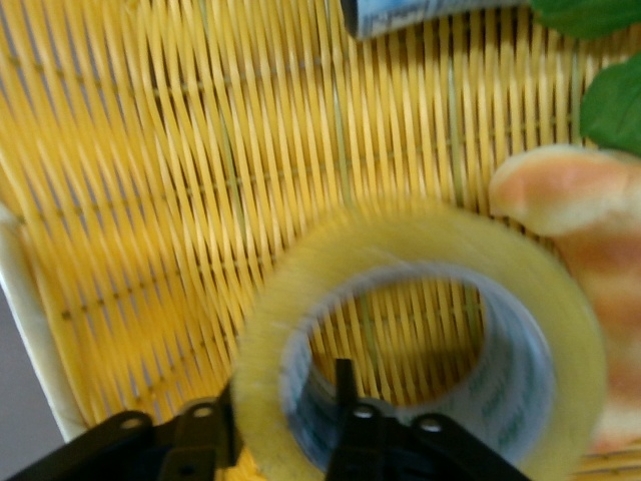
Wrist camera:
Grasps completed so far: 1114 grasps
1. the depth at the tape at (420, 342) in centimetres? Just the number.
16.6
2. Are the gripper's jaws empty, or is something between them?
Something is between them
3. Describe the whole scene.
A black gripper is holding the edge of a roll of yellowish tape above a yellow woven surface, like a basket or tray. On the right are a pale, browned item that looks like bread and some green leaves, and part of a blue object shows at the top. A grey surface is visible at the lower left.
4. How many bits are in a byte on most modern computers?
Eight bits
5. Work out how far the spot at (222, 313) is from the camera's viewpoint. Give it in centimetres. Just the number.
16.9
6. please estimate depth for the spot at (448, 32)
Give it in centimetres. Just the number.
13.7
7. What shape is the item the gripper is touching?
It is a round ring with a large hole through the middle.
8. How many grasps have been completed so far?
1114 grasps have been completed so far.
